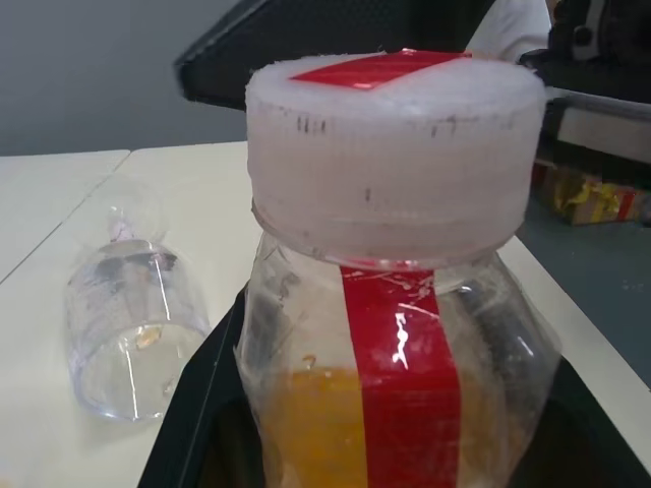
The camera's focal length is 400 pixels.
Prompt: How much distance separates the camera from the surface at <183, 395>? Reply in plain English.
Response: Looks like 62 millimetres.

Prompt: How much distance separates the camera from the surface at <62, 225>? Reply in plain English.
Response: Looks like 379 millimetres.

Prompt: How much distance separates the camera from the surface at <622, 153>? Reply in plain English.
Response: Looks like 86 millimetres.

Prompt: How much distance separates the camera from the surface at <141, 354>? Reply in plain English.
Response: Looks like 233 millimetres.

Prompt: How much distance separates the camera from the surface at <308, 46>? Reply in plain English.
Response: Looks like 72 millimetres.

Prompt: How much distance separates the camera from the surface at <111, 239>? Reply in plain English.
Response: Looks like 348 millimetres.

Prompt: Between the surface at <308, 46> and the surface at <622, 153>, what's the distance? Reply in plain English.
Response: Looks like 71 millimetres.

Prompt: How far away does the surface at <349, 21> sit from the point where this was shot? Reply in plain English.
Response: About 72 millimetres.

